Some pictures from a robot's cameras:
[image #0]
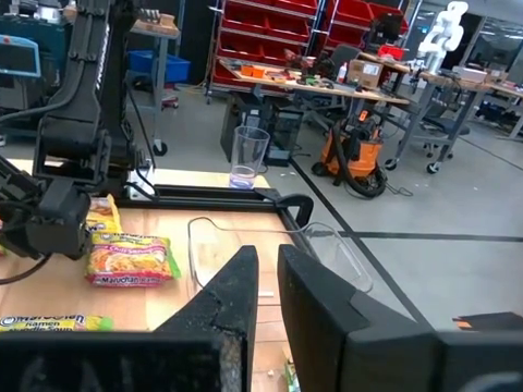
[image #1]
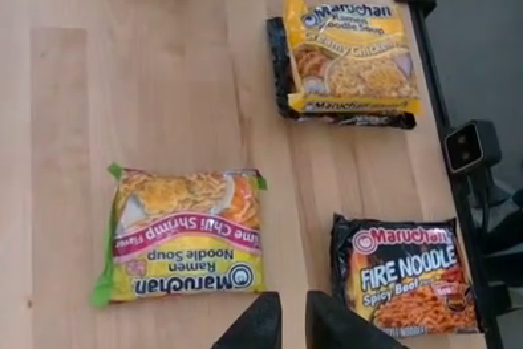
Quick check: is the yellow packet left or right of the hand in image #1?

right

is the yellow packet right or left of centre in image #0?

left

